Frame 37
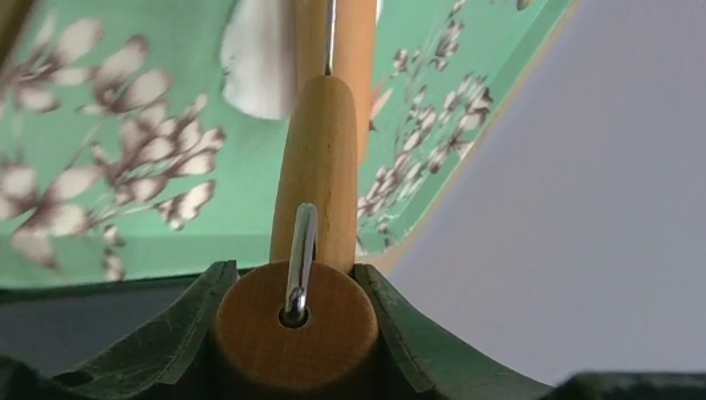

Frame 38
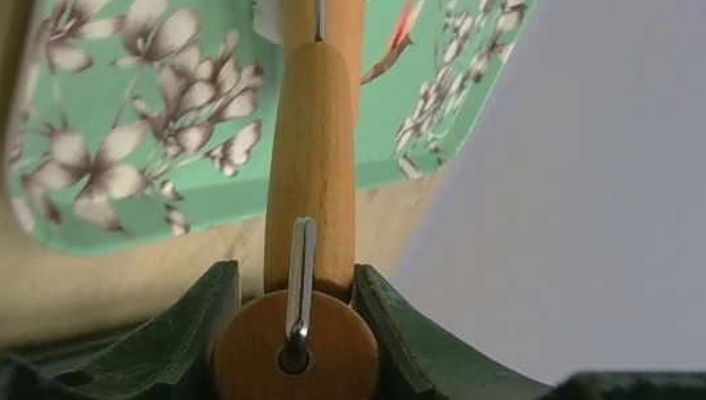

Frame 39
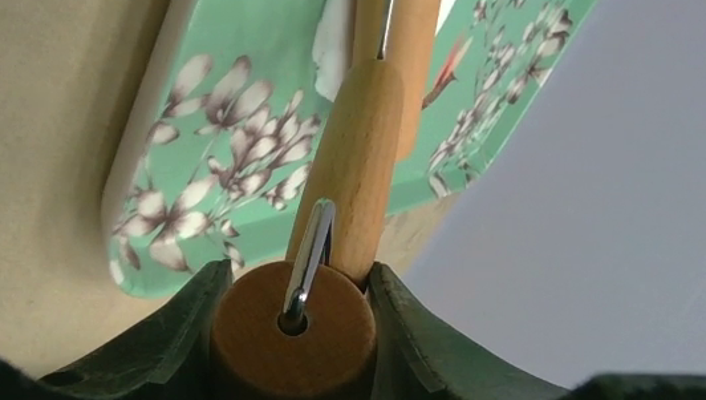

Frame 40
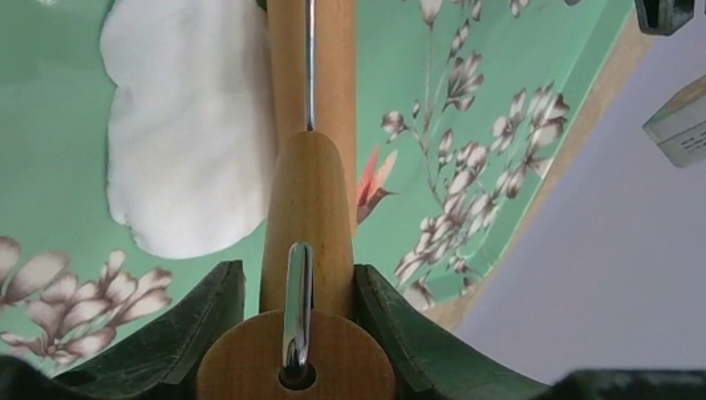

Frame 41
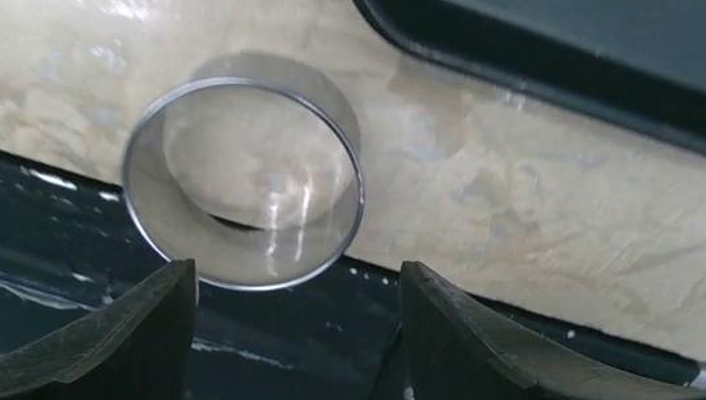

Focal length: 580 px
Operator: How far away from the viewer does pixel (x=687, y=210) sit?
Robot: around 230 mm
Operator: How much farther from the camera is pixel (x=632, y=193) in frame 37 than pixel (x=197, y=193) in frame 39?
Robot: 402 mm
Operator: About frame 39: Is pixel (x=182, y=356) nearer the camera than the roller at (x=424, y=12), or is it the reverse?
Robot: pixel (x=182, y=356)
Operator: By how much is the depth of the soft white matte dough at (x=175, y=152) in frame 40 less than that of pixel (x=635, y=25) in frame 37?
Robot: 426 mm
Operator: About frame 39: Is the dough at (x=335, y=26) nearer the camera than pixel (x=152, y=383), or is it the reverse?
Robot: pixel (x=152, y=383)
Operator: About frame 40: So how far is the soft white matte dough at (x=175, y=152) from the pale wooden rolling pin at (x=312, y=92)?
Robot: around 57 mm
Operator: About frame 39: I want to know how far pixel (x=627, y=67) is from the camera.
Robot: around 619 mm
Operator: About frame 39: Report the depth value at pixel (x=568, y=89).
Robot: around 638 mm
